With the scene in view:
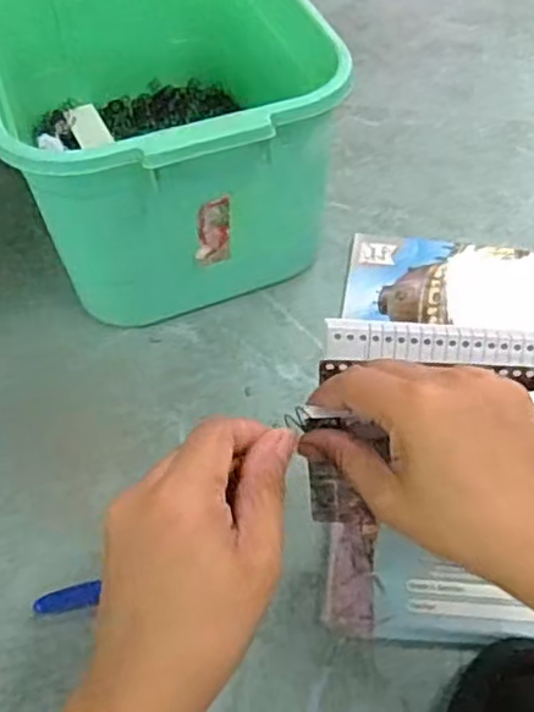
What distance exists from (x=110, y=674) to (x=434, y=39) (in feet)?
2.59

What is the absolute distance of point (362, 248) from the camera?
62.8cm

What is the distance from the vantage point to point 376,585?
1.471 feet

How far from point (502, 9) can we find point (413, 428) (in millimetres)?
788

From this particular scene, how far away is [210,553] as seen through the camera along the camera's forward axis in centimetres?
27.6

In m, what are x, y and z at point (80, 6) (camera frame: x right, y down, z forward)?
(-0.175, -0.329, 0.690)

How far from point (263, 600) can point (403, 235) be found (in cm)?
43.0

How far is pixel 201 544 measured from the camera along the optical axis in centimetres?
27.4

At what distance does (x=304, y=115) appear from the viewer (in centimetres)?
46.8

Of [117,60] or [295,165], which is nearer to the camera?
[295,165]

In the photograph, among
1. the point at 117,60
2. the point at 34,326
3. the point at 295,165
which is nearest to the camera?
the point at 295,165

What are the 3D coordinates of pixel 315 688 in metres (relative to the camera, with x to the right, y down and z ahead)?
(0.030, 0.187, 0.442)

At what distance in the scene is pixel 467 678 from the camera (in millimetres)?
420

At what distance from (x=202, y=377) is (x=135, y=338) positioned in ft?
0.22

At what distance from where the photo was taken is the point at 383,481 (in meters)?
0.31

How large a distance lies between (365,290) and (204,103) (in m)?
0.30

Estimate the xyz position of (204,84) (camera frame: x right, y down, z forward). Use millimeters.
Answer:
(-65, -287, 768)

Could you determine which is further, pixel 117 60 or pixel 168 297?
pixel 117 60

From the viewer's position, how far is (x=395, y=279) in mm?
607

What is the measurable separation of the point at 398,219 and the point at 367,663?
0.37 metres

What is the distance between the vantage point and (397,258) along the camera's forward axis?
0.62 m

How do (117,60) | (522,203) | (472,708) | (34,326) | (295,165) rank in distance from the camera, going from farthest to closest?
(117,60) > (522,203) > (34,326) > (295,165) > (472,708)
